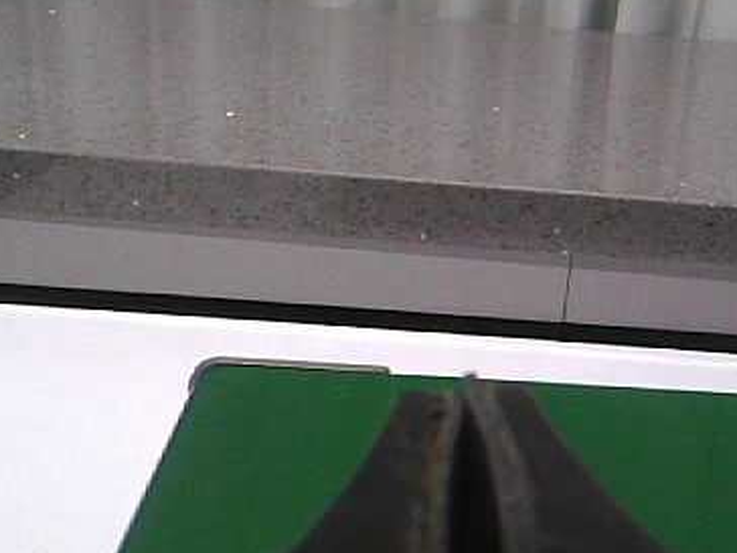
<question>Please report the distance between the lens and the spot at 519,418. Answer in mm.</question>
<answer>About 107 millimetres.</answer>
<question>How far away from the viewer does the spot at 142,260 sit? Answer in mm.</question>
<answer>The spot at 142,260 sits about 610 millimetres away.</answer>
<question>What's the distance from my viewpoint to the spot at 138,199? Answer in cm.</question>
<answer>Roughly 58.7 centimetres from the viewpoint.</answer>
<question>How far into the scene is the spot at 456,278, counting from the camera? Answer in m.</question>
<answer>0.598 metres from the camera.</answer>
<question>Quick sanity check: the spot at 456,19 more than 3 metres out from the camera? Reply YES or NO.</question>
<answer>NO</answer>
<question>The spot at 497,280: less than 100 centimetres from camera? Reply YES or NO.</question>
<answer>YES</answer>
